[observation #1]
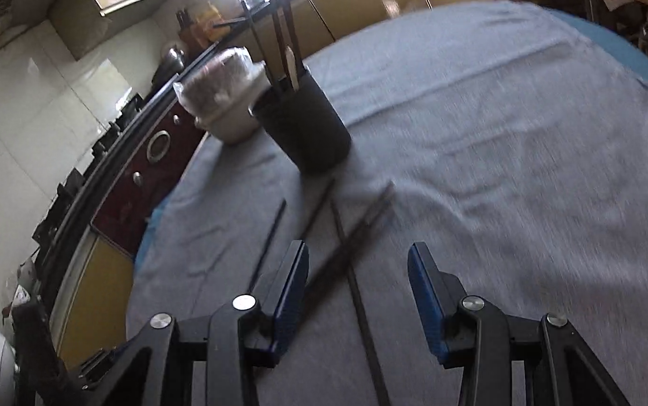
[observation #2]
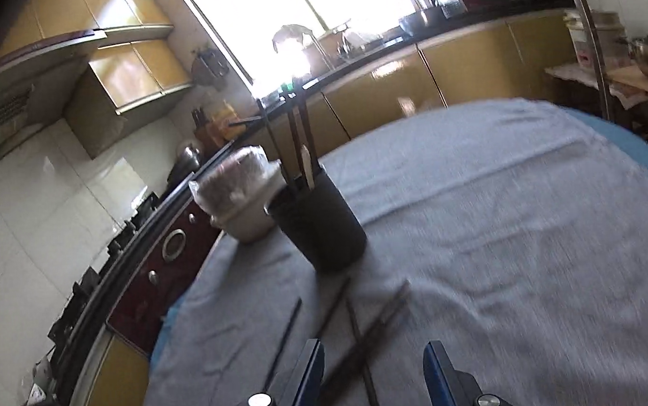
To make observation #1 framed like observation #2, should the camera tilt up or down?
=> up
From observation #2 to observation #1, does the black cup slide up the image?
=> yes
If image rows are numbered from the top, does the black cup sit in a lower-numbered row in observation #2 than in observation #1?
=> no
